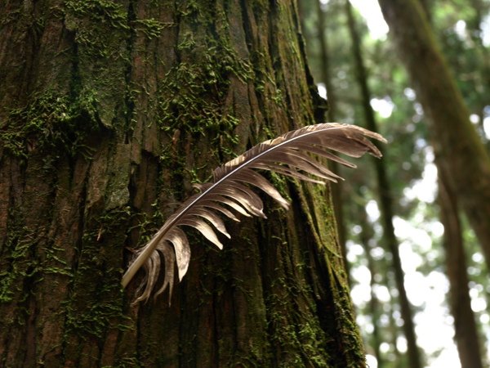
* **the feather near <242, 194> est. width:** 4.8 centimeters
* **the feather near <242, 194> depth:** 61.9 centimeters
